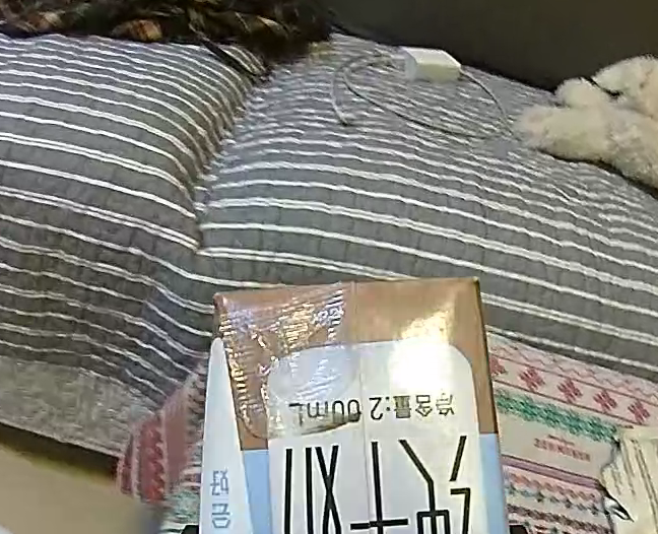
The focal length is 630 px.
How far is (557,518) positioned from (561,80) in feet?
2.173

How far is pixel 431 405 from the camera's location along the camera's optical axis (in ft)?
0.336

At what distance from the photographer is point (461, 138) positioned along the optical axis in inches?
23.34

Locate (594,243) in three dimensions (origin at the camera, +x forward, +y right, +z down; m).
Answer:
(0.475, 0.212, -0.025)

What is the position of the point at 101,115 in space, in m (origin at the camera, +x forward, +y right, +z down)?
(0.468, -0.180, -0.126)

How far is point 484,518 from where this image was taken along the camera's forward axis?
9.3cm

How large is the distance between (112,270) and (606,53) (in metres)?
0.718

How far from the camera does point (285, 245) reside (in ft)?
1.448

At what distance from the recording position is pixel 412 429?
101 mm

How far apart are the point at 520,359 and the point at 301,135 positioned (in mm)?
260

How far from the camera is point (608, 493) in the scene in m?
0.336

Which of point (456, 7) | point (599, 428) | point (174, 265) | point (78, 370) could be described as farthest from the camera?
point (456, 7)

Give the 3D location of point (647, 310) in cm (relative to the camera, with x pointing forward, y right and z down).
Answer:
(44.5, 24.7, 2.6)

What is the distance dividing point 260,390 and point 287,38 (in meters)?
0.669

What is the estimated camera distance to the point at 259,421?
104 mm

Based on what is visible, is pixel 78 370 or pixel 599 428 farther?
pixel 78 370

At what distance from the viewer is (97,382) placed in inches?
20.64

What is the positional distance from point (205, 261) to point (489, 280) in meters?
0.203

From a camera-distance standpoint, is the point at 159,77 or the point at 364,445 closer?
the point at 364,445

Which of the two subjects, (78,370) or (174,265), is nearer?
(174,265)

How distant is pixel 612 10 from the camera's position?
78.5 centimetres

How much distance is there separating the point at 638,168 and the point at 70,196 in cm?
53.5

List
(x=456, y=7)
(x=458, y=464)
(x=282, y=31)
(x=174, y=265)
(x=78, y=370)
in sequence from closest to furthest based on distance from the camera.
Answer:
(x=458, y=464) < (x=174, y=265) < (x=78, y=370) < (x=282, y=31) < (x=456, y=7)
